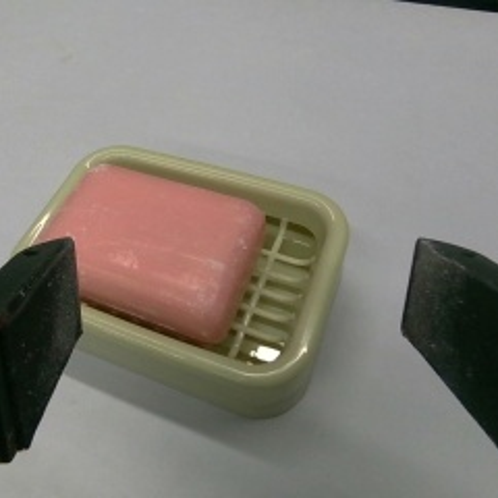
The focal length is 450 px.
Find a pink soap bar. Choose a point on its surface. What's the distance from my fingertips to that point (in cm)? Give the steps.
Where the fingertips would meet: at (240, 275), depth ≈ 11.2 cm
Pink soap bar: at (167, 235), depth ≈ 16.1 cm
Ahead = object depth − fingertip depth = 16.1 − 11.2 = 4.9 cm
Right of the fingertips ≈ -2.2 cm
Down from the fingertips ≈ -1.1 cm
Distance = √(ahead² + right² + down²) = √(4.9² + (-2.2)² + (-1.1)²) = 5.5 cm
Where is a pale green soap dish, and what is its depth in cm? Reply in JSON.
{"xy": [245, 374], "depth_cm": 14.4}
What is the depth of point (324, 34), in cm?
29.3
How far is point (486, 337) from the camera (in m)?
0.078
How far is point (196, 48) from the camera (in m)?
0.299
